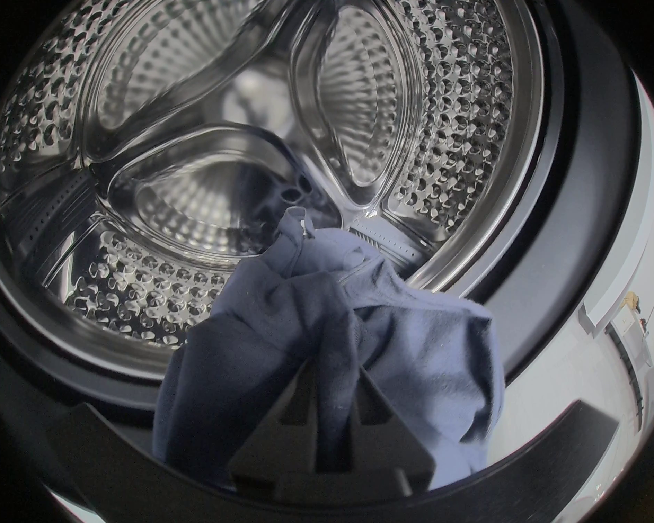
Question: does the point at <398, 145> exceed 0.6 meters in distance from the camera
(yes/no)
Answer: no

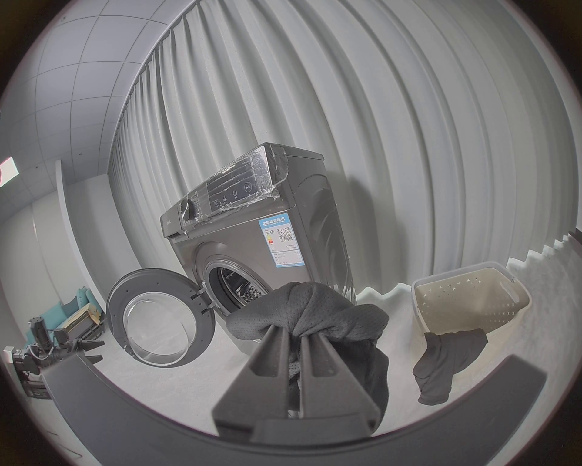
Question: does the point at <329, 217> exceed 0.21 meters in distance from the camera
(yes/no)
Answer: yes

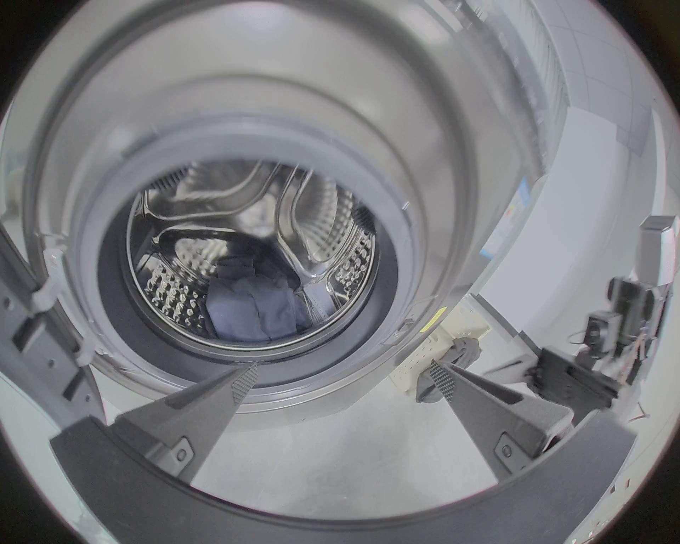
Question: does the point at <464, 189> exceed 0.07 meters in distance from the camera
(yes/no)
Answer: yes

